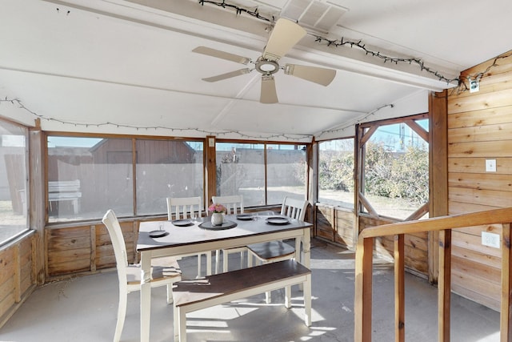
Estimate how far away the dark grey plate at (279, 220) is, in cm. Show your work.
Edge pixels: (266, 220), (289, 220)
Actual span ≈ 26.4 cm
Span in the image = 289 - 266 = 23 px
Focal length ≈ 250 px
Depth = focal length · actual span / span in the image = 250 · 26.4 / 23 = 287.0 cm
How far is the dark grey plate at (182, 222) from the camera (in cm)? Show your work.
Edge pixels: (171, 222), (193, 223)
Actual span ≈ 24.2 cm
Span in the image = √((193 - 171)² + (223 - 222)²) = 22 px
Depth = focal length · actual span / span in the image = 250 · 24.2 / 22 = 275.0 cm
